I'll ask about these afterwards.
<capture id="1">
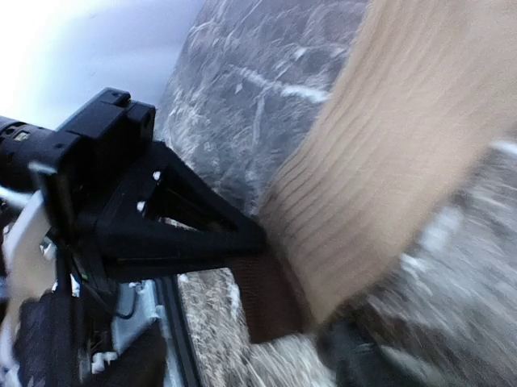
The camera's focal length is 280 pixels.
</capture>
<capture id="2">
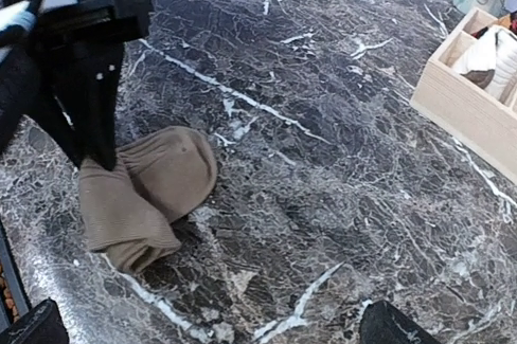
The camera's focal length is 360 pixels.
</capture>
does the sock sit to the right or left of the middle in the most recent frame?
Left.
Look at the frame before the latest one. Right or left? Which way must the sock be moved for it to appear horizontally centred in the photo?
Left.
